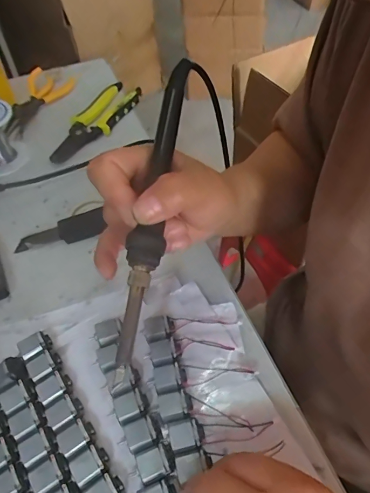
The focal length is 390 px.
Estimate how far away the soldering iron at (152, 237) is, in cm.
23.1
